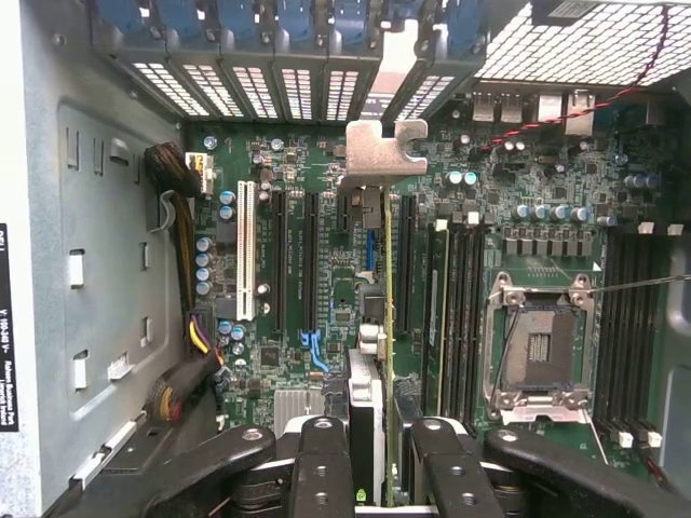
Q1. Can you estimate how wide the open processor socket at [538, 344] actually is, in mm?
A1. 76

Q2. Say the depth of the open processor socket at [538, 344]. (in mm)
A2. 289

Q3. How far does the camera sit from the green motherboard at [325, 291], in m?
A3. 0.279

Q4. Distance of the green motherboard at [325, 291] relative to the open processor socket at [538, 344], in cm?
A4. 15.0

